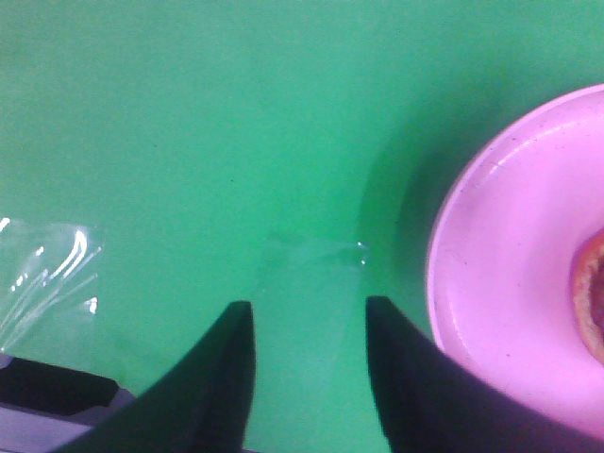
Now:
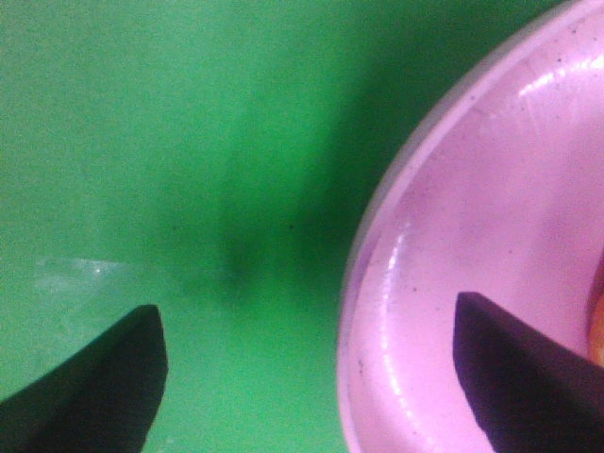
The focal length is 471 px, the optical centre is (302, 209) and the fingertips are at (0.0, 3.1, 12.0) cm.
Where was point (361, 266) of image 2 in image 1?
[436, 243]
